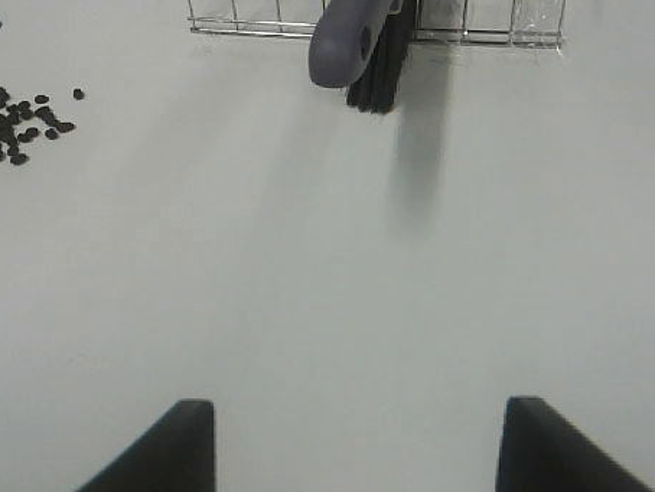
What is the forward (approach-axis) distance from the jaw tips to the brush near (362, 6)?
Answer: 29.2 centimeters.
